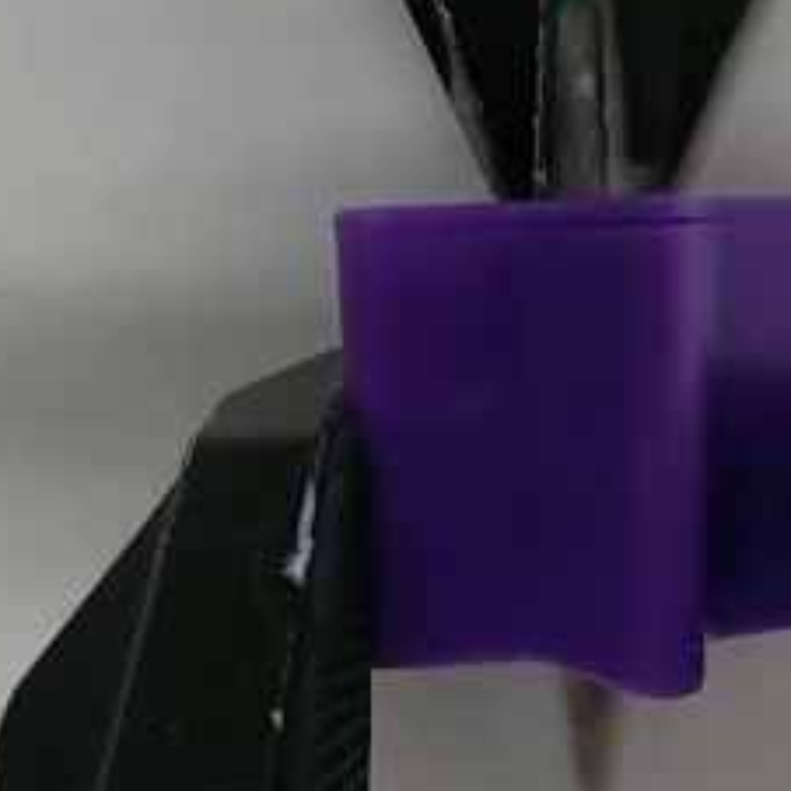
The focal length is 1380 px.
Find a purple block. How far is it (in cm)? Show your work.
Location: (582, 376)
Endpoints: (582, 202), (596, 678)
Apparent size = √((596 − 582)² + (678 − 202)²) = 476 px
Real size ≈ 2.9 cm
Depth = focal length × real size / apparent size = 1380 × 2.9 / 476 = 8.4 cm
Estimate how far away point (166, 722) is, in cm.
6.2
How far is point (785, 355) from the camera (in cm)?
8.5
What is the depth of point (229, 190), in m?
0.105
